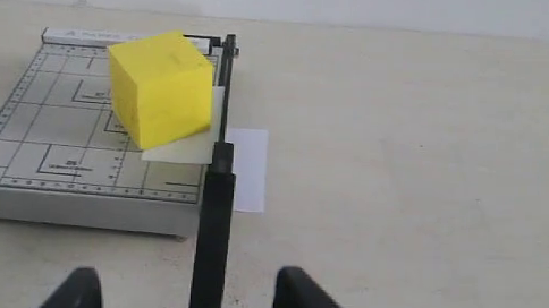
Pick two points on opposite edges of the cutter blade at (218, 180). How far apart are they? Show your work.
Physical size ~ 1.9 cm
Edge pixels: (206, 179), (235, 182)
Size in pixels = sqrt((235 - 206)**2 + (182 - 179)**2) = 29 px
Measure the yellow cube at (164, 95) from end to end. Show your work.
Physical size ~ 8.3 cm
Edge pixels: (152, 36), (174, 140)
Size in pixels = sqrt((174 - 152)**2 + (140 - 36)**2) = 106 px
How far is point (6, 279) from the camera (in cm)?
37.9
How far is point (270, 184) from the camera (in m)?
0.455
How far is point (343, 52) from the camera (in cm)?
62.3
